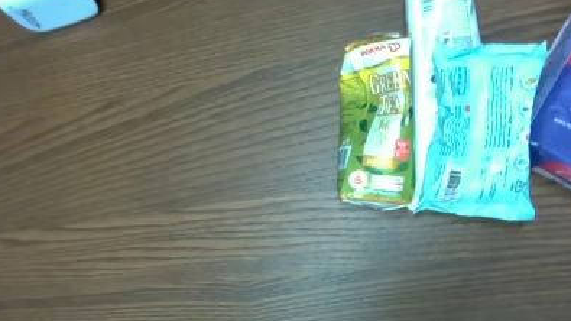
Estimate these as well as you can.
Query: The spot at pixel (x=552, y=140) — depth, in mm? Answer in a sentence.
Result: In camera coordinates, the spot at pixel (x=552, y=140) has a depth of 333 mm.
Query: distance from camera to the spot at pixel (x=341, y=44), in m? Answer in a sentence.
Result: The spot at pixel (x=341, y=44) is at a depth of 0.430 m.
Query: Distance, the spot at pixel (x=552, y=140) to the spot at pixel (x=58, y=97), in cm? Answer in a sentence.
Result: As the crow flies, the spot at pixel (x=552, y=140) to the spot at pixel (x=58, y=97) is 45.5 cm.
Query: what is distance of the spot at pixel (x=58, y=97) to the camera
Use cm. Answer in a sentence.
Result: The z-distance from the camera to the spot at pixel (x=58, y=97) is 48.8 cm.
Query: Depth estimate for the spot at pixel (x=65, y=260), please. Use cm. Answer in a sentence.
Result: The camera sees the spot at pixel (x=65, y=260) at a depth of 46.2 cm.
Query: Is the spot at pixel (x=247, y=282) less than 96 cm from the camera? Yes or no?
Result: yes
